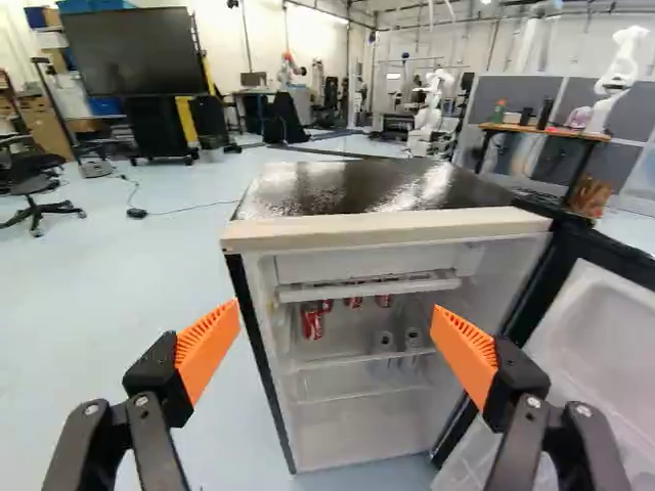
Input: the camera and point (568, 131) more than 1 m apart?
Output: Yes.
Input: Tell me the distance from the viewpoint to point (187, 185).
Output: Depth: 3.02 m.
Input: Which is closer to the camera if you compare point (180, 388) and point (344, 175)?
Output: Looks like point (180, 388).
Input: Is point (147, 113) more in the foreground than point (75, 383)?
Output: No.
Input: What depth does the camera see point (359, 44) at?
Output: Somewhere near 6.49 m.
